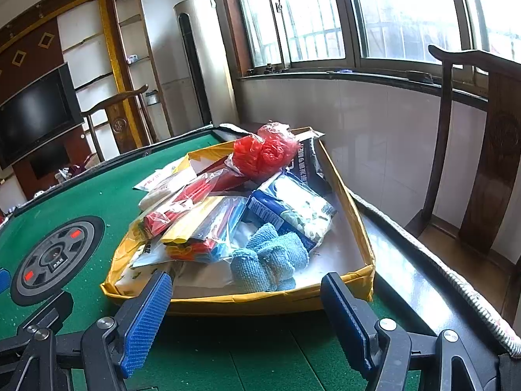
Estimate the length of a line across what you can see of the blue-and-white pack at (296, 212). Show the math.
Actual size ~ 7.4 cm
Endpoints: (261, 186), (325, 233)
Size in the image = sqrt((325 - 261)**2 + (233 - 186)**2) = 79 px
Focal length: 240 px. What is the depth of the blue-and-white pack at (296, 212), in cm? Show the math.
Distance = focal length * actual size / size in the image = 240 * 7.4 / 79 = 22.5 cm
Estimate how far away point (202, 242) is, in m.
0.177
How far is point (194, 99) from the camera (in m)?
2.148
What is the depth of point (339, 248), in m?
0.210
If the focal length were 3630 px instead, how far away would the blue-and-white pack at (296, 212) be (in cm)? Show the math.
Distance = focal length * actual size / size in the image = 3630 * 7.4 / 79 = 340.0 cm
